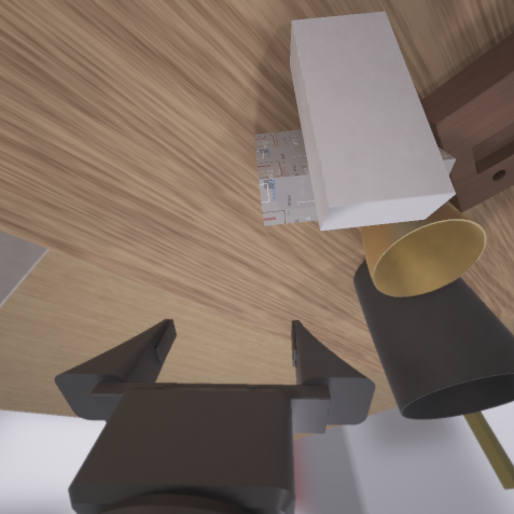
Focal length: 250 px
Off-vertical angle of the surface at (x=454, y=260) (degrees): 7 degrees
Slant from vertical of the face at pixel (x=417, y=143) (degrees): 28 degrees
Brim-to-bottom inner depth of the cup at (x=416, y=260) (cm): 8.2 centimetres
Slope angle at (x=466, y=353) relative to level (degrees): 90 degrees
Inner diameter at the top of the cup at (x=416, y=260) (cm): 9.1 centimetres
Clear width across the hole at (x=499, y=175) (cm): 1.0 centimetres
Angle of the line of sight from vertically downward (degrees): 43 degrees
